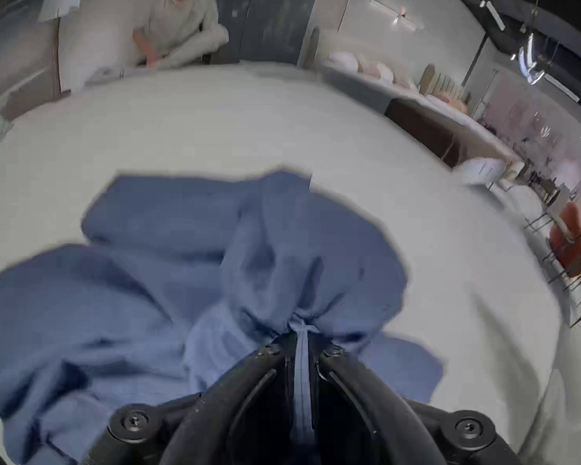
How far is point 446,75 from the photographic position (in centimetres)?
289.8

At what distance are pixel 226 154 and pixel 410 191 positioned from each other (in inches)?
11.13

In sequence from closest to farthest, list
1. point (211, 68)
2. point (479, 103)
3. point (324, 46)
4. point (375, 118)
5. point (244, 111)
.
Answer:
1. point (244, 111)
2. point (375, 118)
3. point (211, 68)
4. point (324, 46)
5. point (479, 103)

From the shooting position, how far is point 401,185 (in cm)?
32.7

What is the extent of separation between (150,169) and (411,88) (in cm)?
343.9

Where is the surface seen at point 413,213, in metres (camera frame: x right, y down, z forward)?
(0.172, -0.028, 0.281)

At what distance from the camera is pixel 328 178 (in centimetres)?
28.6

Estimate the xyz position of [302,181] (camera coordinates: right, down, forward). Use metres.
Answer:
(0.013, -0.062, 0.265)

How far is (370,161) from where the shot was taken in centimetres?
35.5

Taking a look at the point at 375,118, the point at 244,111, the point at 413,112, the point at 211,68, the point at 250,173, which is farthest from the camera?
the point at 413,112

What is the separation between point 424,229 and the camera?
0.265 metres

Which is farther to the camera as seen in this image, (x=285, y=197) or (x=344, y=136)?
(x=344, y=136)

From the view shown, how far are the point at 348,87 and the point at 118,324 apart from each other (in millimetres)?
2329

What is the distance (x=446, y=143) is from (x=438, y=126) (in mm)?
134

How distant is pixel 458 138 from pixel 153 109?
5.076ft

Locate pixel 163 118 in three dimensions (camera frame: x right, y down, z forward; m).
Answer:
(-0.234, -0.207, 0.334)

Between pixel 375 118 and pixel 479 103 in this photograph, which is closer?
pixel 375 118

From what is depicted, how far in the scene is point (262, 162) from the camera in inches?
11.05

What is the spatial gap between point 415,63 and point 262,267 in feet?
14.246

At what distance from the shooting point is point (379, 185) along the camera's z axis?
30.7 centimetres

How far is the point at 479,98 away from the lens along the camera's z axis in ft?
11.997

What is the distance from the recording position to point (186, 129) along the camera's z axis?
314 mm

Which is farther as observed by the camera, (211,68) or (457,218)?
(211,68)
